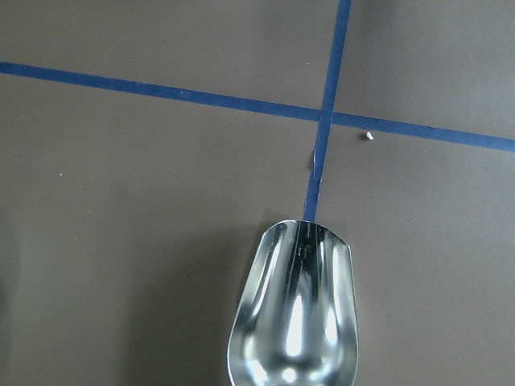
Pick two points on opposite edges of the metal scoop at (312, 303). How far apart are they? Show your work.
True size ≈ 9.2 cm
Opposite edges: (239, 303), (355, 303)
Size in the image = 355 - 239 = 116 px
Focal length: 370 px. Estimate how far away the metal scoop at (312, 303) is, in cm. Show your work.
Distance = focal length × true size / size in the image = 370 × 9.2 / 116 = 29.3 cm
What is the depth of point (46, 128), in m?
0.318
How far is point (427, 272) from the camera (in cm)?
31.0
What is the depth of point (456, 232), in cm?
30.9
